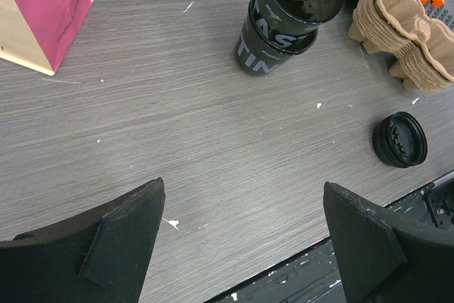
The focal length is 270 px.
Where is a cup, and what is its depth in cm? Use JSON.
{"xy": [260, 56], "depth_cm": 33.5}
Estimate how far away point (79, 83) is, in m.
0.311
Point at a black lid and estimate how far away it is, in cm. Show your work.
Position in the image: (398, 139)
Edges: (392, 115), (406, 167)
Span in the image = sqrt((406 - 392)^2 + (167 - 115)^2) = 54 px
True span ≈ 8.8 cm
Depth = focal length * true span / span in the image = 270 * 8.8 / 54 = 44.0 cm
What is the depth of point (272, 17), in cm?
27.7
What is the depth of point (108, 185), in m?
0.305
